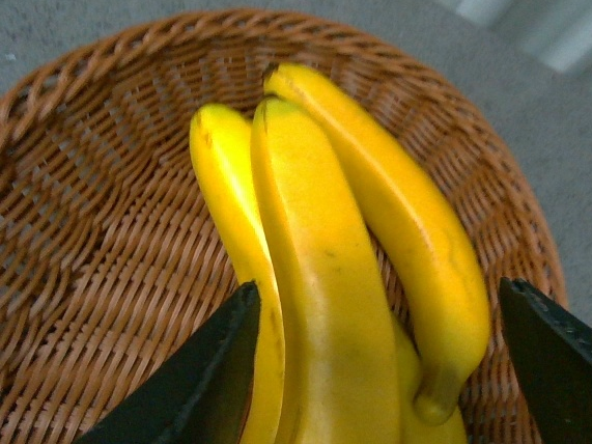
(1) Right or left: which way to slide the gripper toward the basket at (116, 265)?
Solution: My answer: left.
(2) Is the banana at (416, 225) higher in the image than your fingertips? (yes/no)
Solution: Yes.
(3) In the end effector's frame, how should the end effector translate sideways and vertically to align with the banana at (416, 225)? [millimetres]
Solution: The gripper should go 34 mm right and 45 mm down.
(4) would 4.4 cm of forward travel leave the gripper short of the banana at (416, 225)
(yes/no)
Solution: Yes
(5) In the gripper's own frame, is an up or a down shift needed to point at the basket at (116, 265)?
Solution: It's down.
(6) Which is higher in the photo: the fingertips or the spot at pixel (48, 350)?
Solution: In the photo, the fingertips appear higher than the spot at pixel (48, 350).
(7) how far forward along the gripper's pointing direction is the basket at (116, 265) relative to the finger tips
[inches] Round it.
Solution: That'd be 3 in.
